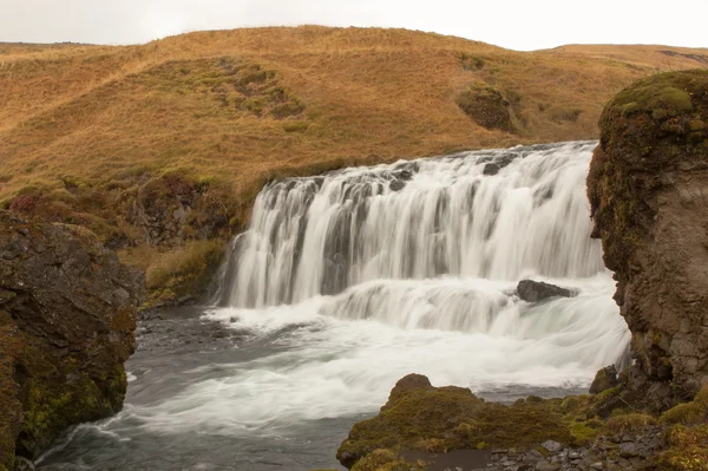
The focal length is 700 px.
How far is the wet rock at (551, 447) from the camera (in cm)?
869.5
